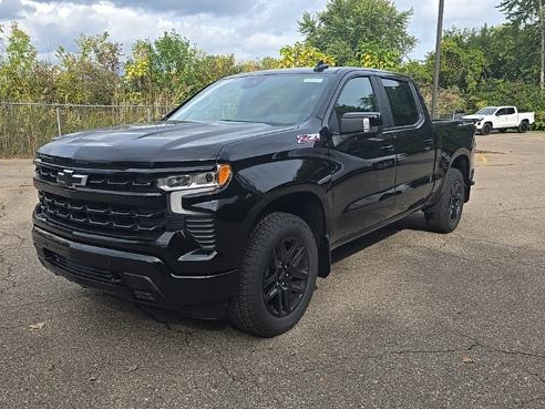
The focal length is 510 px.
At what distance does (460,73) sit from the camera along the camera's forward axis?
4249 cm

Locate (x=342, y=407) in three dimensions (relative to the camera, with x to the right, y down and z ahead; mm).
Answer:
(375, 1080, 2723)

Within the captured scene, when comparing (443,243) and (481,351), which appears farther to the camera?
(443,243)

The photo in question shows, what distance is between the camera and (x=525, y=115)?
114 ft

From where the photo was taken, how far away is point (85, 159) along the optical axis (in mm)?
3077

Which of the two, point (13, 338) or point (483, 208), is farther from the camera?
point (483, 208)

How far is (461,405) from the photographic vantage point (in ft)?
8.99

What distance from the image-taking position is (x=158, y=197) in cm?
288

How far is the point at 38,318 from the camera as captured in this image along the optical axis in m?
3.79

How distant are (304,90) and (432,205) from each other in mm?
2669

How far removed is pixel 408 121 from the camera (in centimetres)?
514

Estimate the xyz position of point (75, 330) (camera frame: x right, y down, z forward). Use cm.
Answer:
(-138, 89, 359)

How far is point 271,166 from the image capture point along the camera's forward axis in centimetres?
326

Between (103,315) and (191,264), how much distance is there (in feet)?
4.36

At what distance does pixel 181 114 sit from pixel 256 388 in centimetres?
266

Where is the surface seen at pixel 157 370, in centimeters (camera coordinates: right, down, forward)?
(-69, 100, 307)

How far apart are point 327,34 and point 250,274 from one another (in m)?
69.7

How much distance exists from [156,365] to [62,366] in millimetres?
573

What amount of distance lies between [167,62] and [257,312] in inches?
721

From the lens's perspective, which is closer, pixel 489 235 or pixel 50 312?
pixel 50 312

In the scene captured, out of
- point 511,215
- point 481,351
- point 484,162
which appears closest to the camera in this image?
point 481,351

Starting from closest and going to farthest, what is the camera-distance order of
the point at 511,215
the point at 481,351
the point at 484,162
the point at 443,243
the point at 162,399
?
the point at 162,399, the point at 481,351, the point at 443,243, the point at 511,215, the point at 484,162

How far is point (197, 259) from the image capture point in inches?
114
